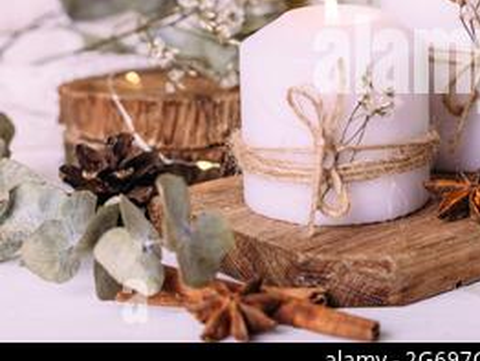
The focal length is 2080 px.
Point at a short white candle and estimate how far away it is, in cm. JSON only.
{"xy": [436, 11], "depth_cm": 81.1}
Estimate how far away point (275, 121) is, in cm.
74.9
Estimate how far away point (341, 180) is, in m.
0.742
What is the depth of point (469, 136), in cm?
81.8
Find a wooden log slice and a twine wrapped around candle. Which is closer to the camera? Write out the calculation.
Wooden log slice: pixel (152, 114), depth ≈ 84.6 cm
Twine wrapped around candle: pixel (330, 154), depth ≈ 73.9 cm
Compare the depths: 73.9 < 84.6
Answer: twine wrapped around candle
